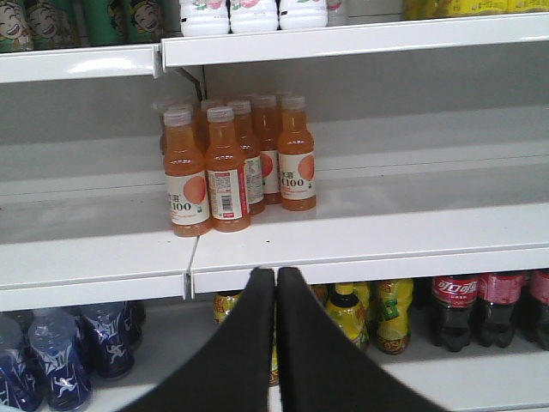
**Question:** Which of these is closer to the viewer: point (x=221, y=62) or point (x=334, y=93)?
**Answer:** point (x=221, y=62)

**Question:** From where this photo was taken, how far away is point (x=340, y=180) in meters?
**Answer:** approx. 0.889 m

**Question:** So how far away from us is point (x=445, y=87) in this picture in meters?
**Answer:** approx. 0.852 m

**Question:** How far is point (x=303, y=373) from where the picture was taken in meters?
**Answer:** approx. 0.068 m

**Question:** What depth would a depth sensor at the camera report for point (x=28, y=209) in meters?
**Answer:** approx. 0.842 m

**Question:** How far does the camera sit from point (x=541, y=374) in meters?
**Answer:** approx. 0.752 m

